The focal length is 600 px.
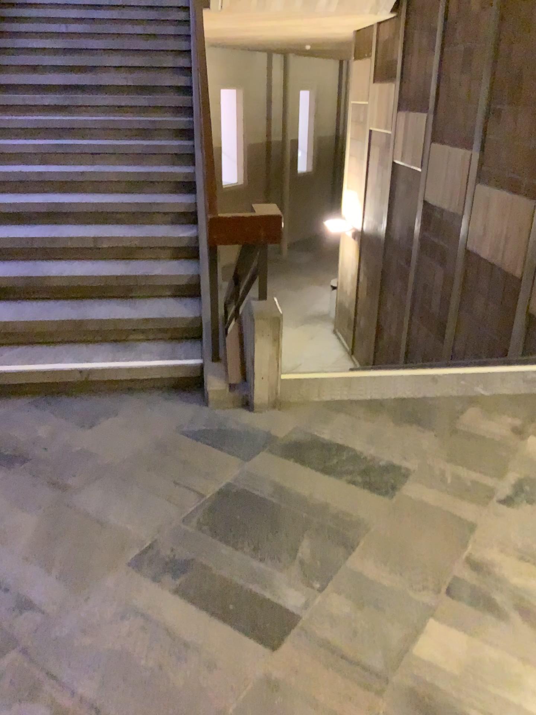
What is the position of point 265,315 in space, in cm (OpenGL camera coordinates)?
(-1, 16, -273)

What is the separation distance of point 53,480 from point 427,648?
1.51 meters

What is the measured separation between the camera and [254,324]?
108 inches

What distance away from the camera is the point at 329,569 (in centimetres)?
194

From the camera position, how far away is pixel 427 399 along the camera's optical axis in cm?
308

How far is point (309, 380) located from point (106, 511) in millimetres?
1345

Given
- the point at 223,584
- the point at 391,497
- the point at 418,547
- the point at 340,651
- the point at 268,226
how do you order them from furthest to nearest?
the point at 268,226
the point at 391,497
the point at 418,547
the point at 223,584
the point at 340,651

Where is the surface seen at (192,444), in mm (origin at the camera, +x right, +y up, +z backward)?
(-327, -416, -2635)

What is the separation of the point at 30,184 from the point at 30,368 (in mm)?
1752

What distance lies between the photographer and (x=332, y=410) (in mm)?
2953

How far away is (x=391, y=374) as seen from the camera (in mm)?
3359

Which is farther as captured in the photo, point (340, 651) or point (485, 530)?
point (485, 530)

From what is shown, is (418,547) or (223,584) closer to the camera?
(223,584)

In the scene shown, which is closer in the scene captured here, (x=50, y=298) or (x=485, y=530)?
(x=485, y=530)

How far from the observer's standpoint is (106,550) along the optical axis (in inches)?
79.1

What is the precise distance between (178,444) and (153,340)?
843 millimetres

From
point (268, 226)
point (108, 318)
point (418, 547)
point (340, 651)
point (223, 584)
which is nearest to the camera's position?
point (340, 651)

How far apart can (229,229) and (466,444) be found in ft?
4.64

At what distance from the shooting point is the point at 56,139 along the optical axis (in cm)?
445

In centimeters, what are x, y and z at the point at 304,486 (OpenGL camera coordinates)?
(15, -54, -236)

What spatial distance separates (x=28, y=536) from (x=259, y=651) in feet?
3.05

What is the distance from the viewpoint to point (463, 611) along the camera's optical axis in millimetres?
1792

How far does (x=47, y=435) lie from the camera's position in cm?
269
